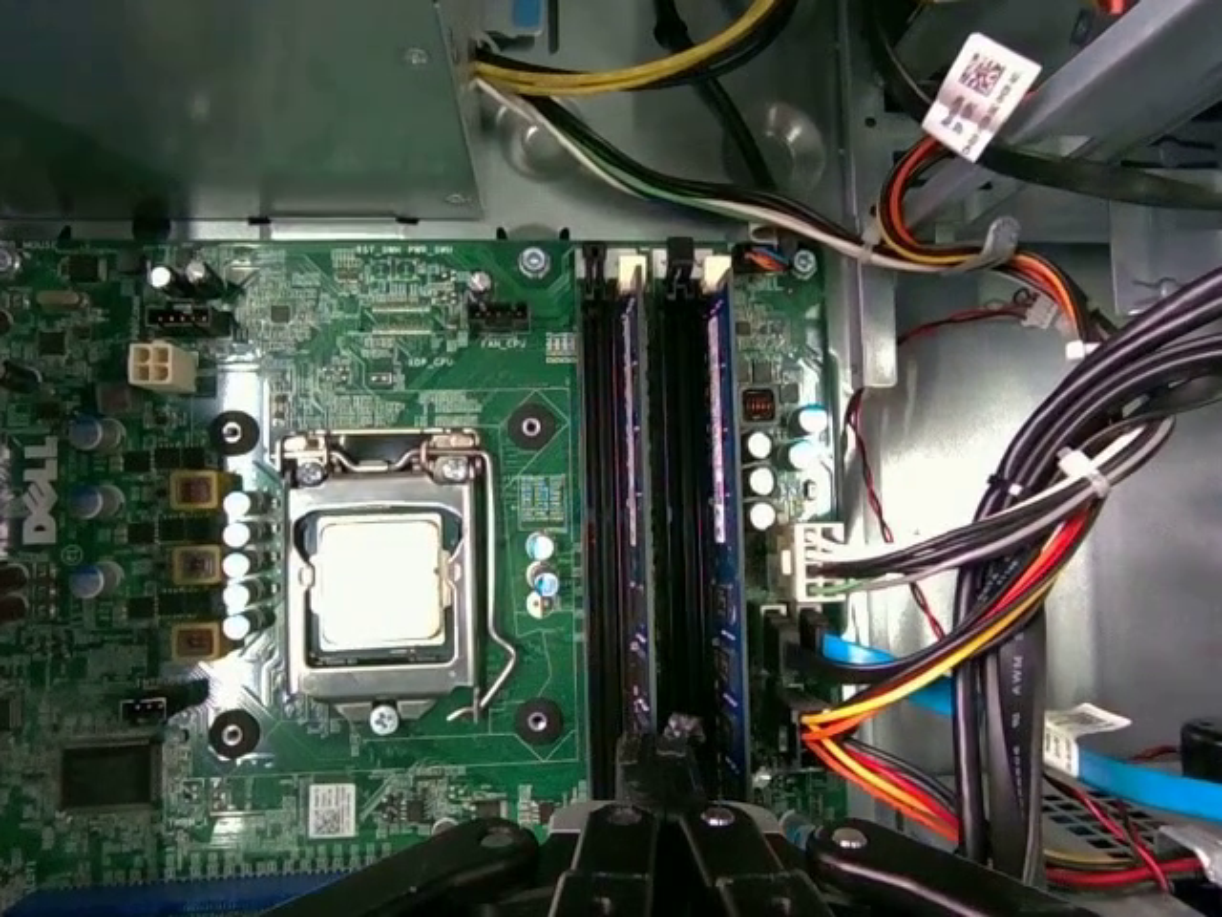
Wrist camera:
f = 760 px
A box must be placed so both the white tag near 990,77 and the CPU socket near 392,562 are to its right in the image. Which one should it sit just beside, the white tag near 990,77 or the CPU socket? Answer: the CPU socket
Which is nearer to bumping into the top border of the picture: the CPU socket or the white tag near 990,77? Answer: the white tag
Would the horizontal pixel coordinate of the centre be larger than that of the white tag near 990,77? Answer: no
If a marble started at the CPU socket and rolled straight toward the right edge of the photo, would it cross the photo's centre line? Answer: yes
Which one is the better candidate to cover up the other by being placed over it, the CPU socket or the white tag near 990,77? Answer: the CPU socket
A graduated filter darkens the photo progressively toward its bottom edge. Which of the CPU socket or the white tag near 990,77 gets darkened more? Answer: the CPU socket
